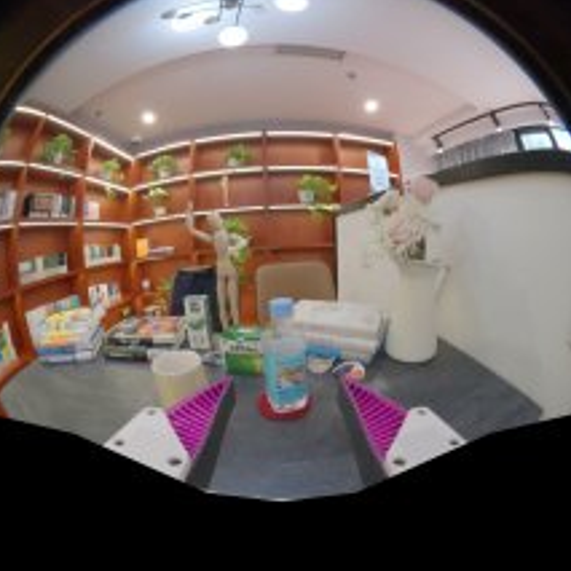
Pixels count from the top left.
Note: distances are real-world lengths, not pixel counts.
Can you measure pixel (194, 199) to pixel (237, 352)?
225cm
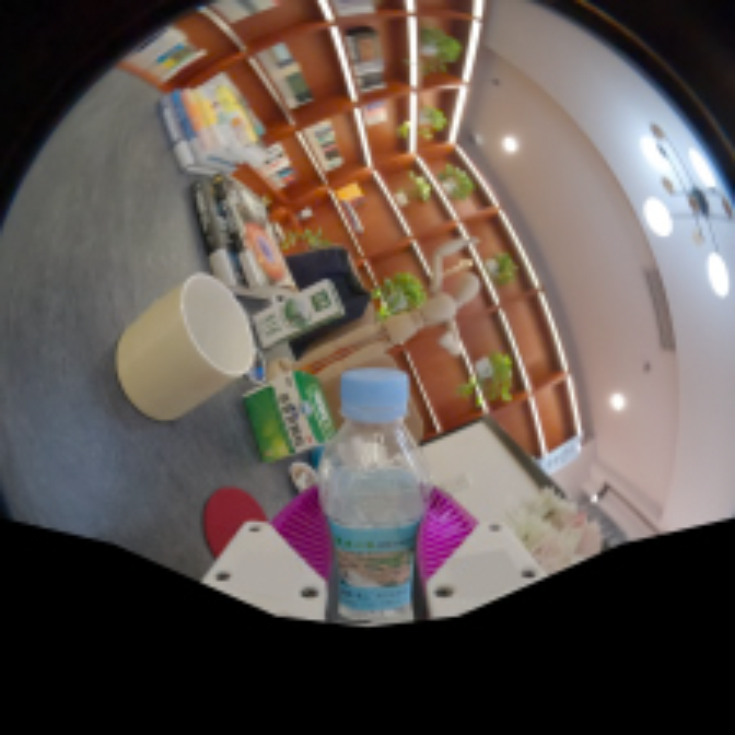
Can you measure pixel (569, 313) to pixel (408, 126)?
203cm
